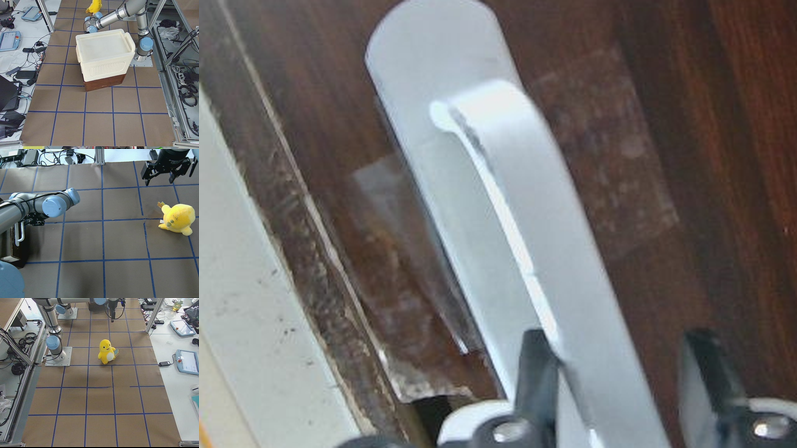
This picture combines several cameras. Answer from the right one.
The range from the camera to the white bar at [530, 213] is 5.3 inches.
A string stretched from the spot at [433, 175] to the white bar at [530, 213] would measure 2.1 inches.
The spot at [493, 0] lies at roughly 8.5 inches from the camera.
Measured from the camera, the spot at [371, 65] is 7.6 inches away.
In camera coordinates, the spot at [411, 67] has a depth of 7.3 inches.
